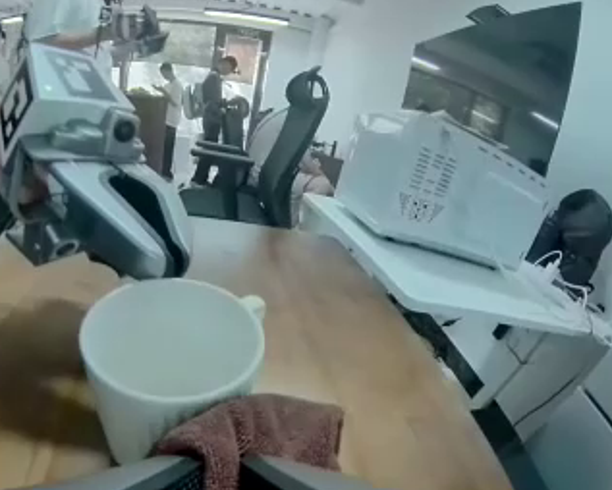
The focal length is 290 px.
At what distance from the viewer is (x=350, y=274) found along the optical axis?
493mm

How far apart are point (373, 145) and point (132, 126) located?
1.880 ft

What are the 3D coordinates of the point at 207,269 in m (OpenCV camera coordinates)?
(-0.133, 0.030, 0.381)

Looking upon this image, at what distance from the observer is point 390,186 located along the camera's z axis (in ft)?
1.97

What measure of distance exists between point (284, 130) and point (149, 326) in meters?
1.45

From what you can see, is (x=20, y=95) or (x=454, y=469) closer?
(x=20, y=95)

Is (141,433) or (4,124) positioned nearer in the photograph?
(141,433)

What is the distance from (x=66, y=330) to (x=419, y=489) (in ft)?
1.09

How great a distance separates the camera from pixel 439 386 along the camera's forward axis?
0.29 m

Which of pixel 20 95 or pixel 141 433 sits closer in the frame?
pixel 141 433

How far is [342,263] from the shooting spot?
20.91 inches

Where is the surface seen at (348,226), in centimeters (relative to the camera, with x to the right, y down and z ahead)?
(9.5, -4.1, 67.9)

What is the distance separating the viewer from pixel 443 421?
247 millimetres

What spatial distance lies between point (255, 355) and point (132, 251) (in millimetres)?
92

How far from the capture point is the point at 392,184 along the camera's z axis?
594mm

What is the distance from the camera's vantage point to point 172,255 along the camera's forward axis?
0.562 ft

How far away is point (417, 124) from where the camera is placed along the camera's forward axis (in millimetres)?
550

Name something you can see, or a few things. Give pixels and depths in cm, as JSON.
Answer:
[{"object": "microwave", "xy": [450, 180], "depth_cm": 58.7}]
